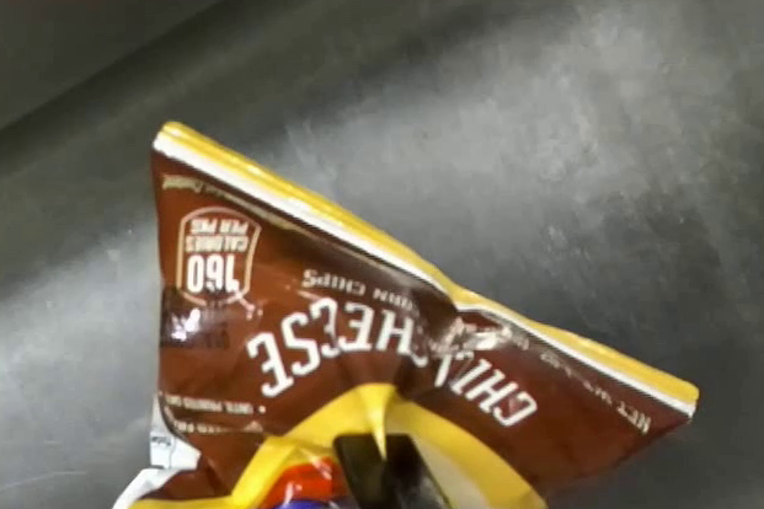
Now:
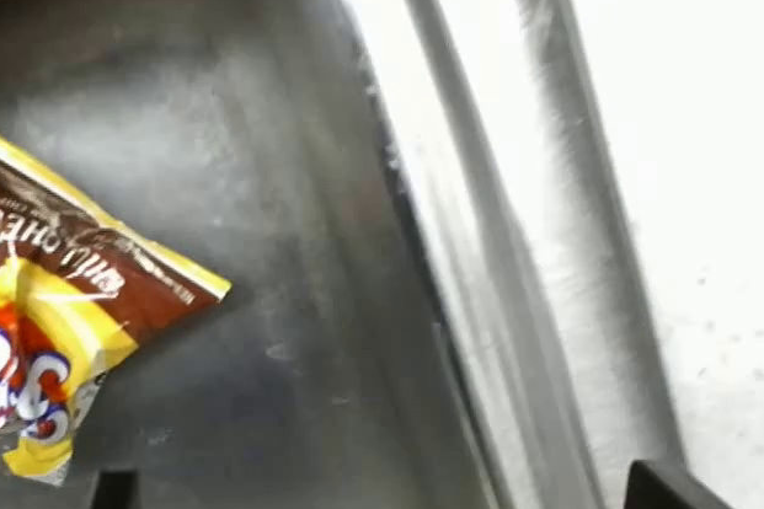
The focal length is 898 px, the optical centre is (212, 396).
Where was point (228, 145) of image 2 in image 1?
[591, 143]
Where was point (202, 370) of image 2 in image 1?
hidden
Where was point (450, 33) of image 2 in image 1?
out of view
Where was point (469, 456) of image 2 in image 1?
out of view
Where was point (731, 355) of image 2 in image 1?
out of view
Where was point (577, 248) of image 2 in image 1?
out of view
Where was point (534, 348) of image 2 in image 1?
out of view
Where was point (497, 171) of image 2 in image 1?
out of view
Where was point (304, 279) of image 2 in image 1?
[722, 319]
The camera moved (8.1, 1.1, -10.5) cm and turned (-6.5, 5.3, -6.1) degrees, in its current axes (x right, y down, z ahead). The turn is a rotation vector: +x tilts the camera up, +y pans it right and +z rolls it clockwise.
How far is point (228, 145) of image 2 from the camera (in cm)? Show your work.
In image 1: (591, 143)
Lens distortion: small
Without the rotation = (591, 143) rotated by (6.5, -5.3, 6.1) degrees = (538, 79)
Parallax in x = 538 - 228 = 310 px
Pixels from centre = 538 - 212 = 326 px
Depth = (focal length * move right - pixels from centre * move ahead) / parallax = (898 * 8.1 - 326 * (-10.5)) / 310 = (7273.8 - (-3423)) / 310 = 10696.8 / 310 = 34.5 cm
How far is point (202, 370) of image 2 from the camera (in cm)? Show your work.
In image 1: hidden, so can't triangulate
Depth: about 37.5 cm
